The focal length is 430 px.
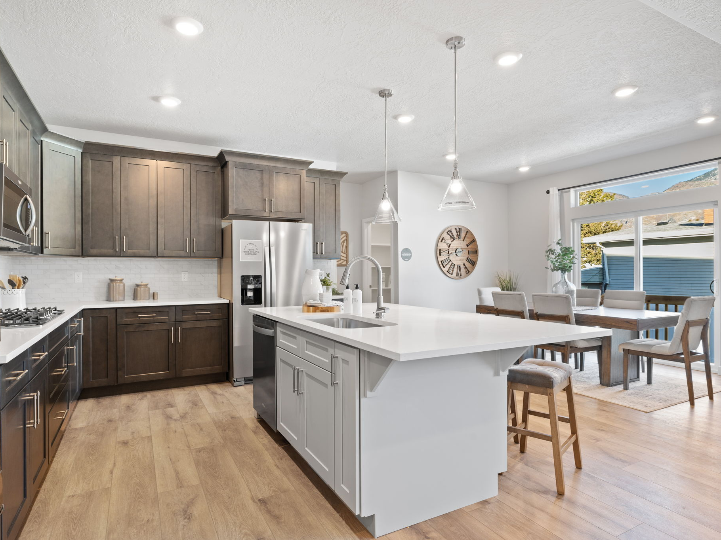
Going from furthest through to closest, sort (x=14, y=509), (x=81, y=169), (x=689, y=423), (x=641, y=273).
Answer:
(x=641, y=273)
(x=81, y=169)
(x=689, y=423)
(x=14, y=509)

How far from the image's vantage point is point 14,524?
5.53 feet

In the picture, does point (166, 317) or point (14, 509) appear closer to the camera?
point (14, 509)

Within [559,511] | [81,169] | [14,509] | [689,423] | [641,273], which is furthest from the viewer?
[641,273]

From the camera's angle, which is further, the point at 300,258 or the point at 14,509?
the point at 300,258

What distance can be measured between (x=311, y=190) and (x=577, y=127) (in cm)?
295

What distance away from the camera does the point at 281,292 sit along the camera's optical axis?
15.0ft

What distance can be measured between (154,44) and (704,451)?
4.20m

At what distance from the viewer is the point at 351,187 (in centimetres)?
708

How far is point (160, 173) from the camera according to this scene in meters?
4.34

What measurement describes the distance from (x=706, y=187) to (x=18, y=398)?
6223 mm

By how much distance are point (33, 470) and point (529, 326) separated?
248 cm

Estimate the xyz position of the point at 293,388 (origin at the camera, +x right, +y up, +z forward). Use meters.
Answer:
(-0.40, -0.70, 2.53)

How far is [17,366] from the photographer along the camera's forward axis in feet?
5.55

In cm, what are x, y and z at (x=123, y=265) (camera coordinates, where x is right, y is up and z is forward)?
(-249, 5, 445)

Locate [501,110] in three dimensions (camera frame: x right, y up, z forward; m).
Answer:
(1.26, 1.43, 3.88)

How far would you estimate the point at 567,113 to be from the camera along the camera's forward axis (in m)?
4.01

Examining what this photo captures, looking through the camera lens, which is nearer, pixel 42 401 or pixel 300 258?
pixel 42 401

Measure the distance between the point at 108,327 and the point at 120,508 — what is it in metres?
2.27

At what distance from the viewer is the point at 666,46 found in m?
2.81

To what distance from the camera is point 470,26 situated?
254cm

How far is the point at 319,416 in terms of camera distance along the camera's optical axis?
2.19 meters

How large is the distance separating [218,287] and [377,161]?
8.49 ft
